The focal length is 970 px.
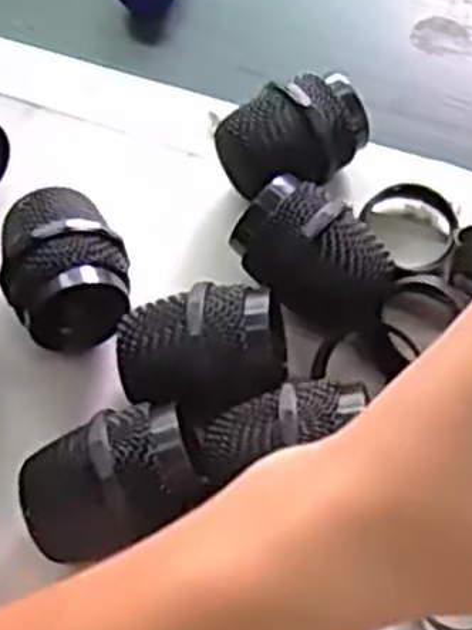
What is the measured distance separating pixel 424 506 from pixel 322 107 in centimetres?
23.7

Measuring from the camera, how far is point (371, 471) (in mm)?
200

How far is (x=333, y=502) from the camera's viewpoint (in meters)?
0.201

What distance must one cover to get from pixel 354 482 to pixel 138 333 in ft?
0.565

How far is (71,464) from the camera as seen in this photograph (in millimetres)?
333

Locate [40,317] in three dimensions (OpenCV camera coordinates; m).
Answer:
(-0.072, 0.000, 0.367)

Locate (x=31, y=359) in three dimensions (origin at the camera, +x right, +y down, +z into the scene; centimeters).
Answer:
(-8.3, 1.7, 40.5)

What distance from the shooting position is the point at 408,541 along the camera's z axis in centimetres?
19.3

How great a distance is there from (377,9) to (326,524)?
406 mm

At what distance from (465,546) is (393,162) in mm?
288

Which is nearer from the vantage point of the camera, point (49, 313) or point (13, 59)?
point (49, 313)

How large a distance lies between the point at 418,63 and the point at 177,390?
0.267 m

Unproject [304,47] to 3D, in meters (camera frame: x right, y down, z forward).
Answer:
(0.037, -0.146, 0.515)

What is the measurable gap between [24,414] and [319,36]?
0.866 feet

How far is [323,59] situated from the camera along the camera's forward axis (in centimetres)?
51.5

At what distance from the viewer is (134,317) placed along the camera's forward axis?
1.209ft

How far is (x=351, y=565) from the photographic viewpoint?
0.196m

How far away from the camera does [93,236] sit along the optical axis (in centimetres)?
37.8

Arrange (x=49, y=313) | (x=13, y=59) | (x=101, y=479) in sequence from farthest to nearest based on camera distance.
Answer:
(x=13, y=59), (x=49, y=313), (x=101, y=479)

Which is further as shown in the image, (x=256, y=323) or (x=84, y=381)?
(x=84, y=381)

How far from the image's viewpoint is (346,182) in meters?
0.427

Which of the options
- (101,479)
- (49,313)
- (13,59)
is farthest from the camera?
(13,59)

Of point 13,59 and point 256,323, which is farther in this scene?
point 13,59
